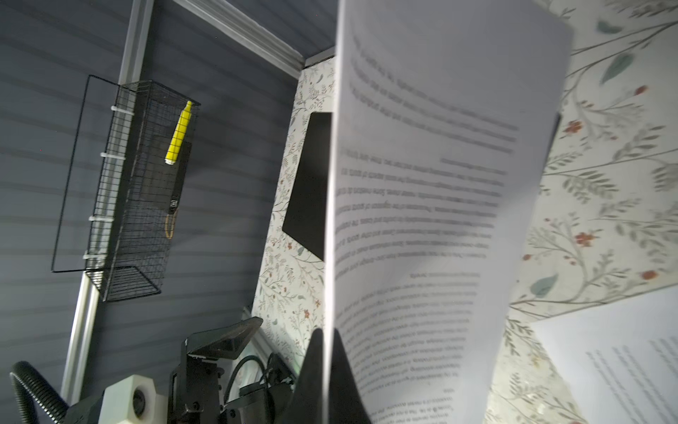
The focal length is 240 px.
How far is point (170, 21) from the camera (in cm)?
53.0
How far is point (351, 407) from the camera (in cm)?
5.9
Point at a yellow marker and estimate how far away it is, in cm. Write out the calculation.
Location: (179, 134)
Edge pixels: (169, 164), (190, 101)
Size in the image = sqrt((190 - 169)^2 + (164 - 101)^2) = 66 px
Real size: about 11.9 cm
Depth = focal length * real size / size in the image = 240 * 11.9 / 66 = 43.3 cm
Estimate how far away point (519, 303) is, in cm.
27.5
